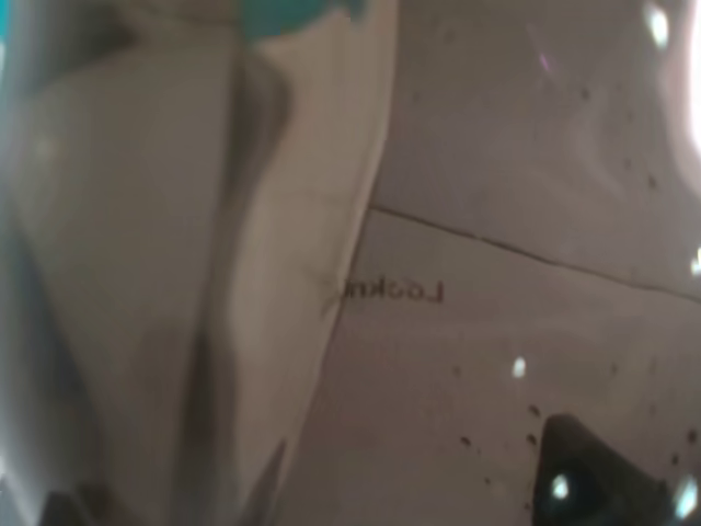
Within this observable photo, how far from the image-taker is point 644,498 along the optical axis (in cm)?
8.6

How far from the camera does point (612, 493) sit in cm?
8.8

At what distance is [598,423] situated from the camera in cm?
28.1

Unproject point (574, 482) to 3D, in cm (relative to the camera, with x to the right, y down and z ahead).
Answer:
(3.3, 3.2, 9.9)

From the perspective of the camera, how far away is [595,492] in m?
0.09

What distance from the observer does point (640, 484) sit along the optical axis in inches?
3.53

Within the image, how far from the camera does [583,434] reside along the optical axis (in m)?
0.10

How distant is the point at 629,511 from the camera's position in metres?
0.08

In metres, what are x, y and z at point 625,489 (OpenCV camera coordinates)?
(0.036, 0.029, 0.088)

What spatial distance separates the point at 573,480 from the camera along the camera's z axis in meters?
0.10

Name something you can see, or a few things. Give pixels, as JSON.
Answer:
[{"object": "bottle wall", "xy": [164, 274]}]
